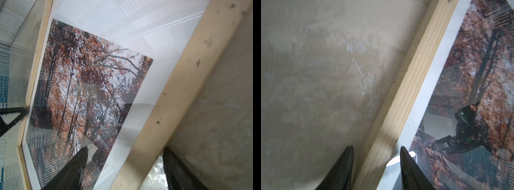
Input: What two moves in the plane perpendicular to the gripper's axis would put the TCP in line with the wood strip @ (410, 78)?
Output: right 3.2 cm, up 5.4 cm
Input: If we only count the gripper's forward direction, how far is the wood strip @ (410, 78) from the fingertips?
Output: approx. 3.0 cm
